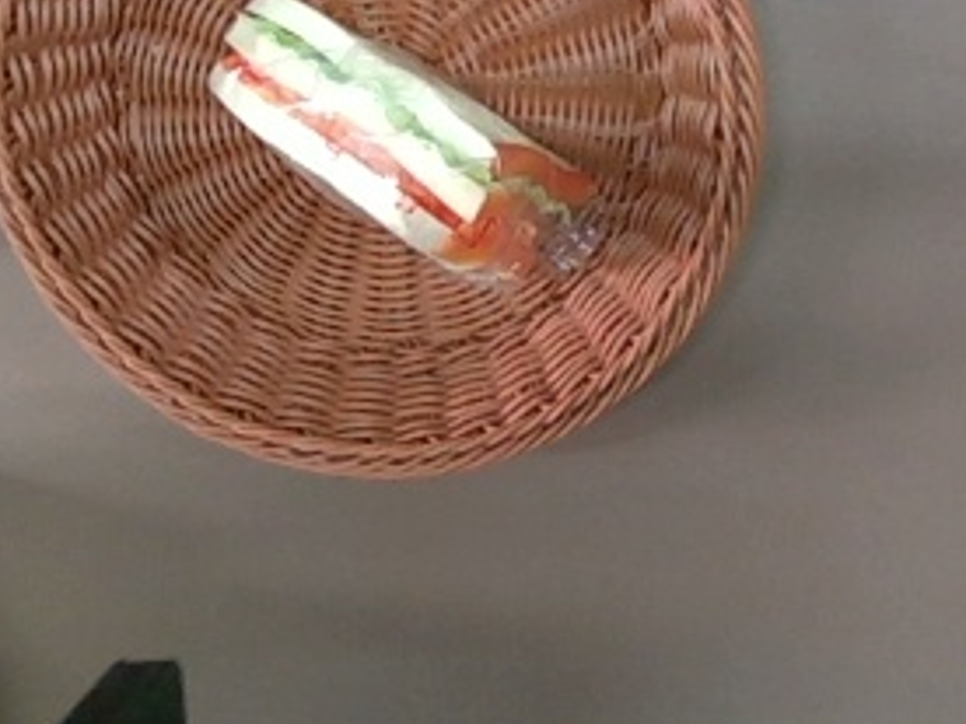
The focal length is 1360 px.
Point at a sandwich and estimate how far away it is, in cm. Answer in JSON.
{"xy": [397, 141], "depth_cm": 46.0}
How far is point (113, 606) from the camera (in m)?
0.607
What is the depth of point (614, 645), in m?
0.617
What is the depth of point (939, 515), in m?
0.607
